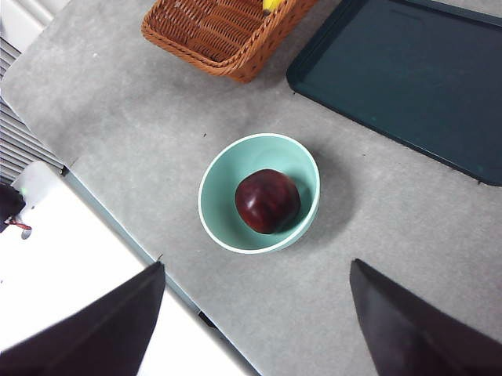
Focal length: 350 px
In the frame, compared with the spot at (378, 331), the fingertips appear higher.
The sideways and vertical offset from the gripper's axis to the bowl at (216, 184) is 41 mm left and 52 mm down.
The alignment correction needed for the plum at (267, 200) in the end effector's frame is 8 mm right and 54 mm down.
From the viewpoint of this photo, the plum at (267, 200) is 316 mm away.
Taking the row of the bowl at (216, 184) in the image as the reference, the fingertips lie below it.
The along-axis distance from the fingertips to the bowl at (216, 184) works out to 223 mm.
